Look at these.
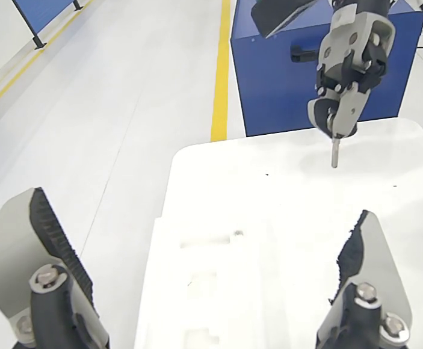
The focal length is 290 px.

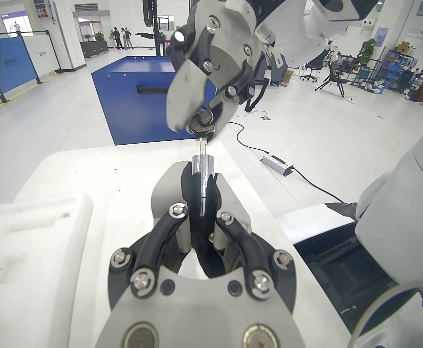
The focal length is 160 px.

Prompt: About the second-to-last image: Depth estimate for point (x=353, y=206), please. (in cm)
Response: About 54.8 cm.

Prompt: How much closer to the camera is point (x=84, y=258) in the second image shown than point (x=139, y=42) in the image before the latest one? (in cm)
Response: 284.1 cm.

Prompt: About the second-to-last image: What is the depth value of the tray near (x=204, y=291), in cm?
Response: About 45.9 cm.

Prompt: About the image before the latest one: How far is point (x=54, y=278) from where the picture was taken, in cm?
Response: About 8.0 cm.

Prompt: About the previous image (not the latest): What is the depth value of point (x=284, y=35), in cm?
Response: About 65.7 cm.

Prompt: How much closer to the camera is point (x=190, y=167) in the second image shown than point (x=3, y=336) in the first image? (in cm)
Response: 99.5 cm.

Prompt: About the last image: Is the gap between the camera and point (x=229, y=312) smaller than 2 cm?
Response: No.

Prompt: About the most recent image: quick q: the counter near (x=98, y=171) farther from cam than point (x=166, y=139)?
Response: No.

